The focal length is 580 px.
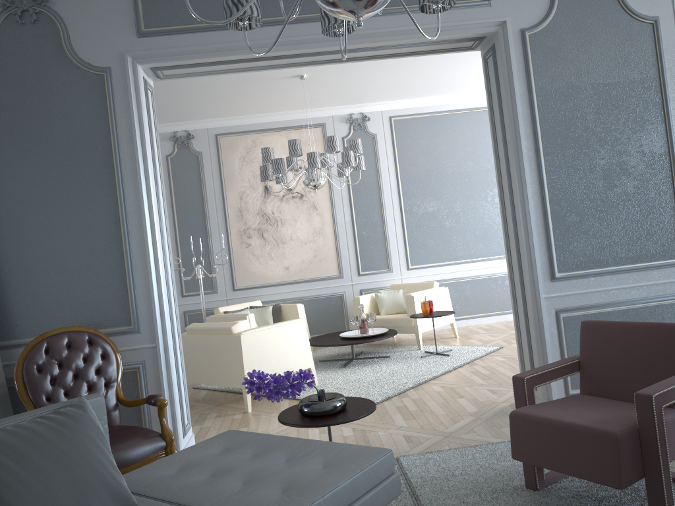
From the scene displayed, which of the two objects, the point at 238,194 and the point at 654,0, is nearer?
the point at 654,0

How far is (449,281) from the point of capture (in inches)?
273

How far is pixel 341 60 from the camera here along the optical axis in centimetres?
349

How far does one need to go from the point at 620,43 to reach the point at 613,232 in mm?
1084

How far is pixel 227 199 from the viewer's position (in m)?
6.80

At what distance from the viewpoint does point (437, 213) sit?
696 cm

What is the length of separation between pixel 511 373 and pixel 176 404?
2.46 m

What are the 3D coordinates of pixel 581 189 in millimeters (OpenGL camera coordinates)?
(1382, 303, -3316)

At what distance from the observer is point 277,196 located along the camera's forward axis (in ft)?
22.4

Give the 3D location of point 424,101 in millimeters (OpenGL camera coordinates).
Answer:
(1040, 1687, -6957)

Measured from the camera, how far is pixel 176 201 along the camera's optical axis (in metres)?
6.76

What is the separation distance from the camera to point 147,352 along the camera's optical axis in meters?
3.14

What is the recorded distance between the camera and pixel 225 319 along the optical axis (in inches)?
230

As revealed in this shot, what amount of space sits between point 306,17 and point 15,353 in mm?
2389

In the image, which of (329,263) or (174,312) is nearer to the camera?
(174,312)

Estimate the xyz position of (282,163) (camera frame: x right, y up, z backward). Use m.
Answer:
(-0.48, 0.70, -5.14)

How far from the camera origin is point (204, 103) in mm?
6049

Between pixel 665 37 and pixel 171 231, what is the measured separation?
520 centimetres

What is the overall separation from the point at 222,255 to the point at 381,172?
2114 millimetres

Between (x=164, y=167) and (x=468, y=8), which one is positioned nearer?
(x=468, y=8)

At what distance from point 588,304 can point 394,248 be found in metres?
3.70
